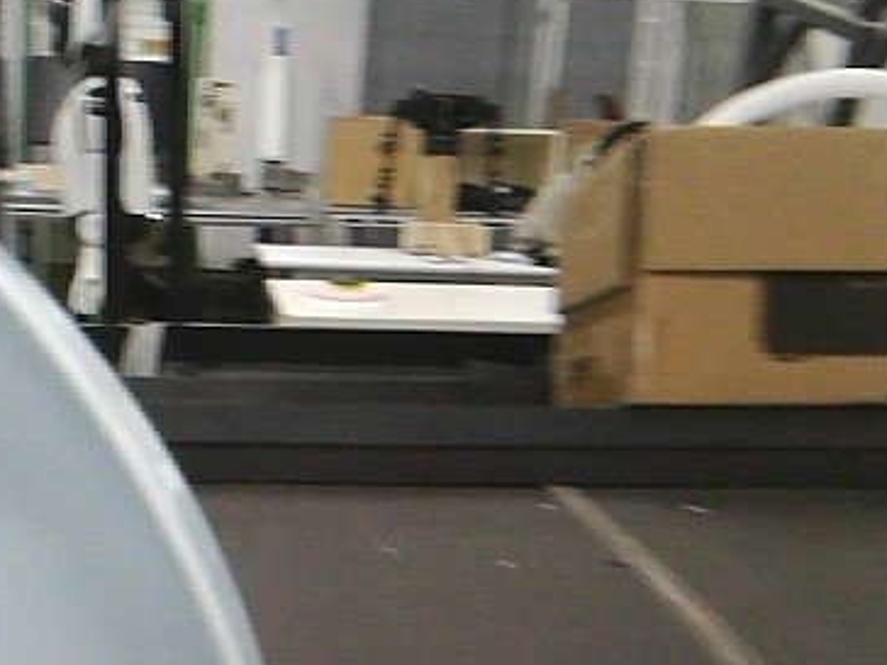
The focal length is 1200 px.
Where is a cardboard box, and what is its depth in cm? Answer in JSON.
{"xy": [754, 266], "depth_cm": 113.0}
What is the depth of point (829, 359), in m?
1.168
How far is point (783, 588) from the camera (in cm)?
97.7
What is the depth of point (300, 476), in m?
1.190
